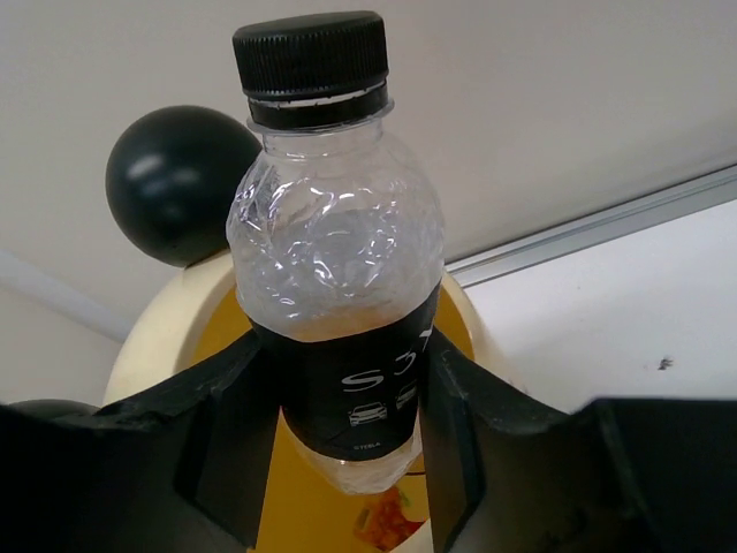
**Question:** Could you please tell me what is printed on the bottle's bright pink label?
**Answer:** The label is actually black rather than pink, and it has pale lettering and small car pictures on it.

**Question:** For this image, determine the depth of the black-capped bottle seen at (334, 230). Roughly is fine.
**Answer:** about 4in

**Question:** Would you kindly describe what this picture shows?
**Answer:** A dark gripper holds a clear plastic bottle above a round cream container with a yellow-orange interior, with a shiny black ball-shaped part on its rim.

**Question:** Figure out whether the spot at pixel (137, 364) or the spot at pixel (407, 137) is nearer the camera.
**Answer:** the spot at pixel (137, 364)

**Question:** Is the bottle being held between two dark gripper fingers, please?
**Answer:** Yes, it is.

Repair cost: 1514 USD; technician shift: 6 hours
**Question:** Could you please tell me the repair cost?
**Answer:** The repair cost is 1514 USD.

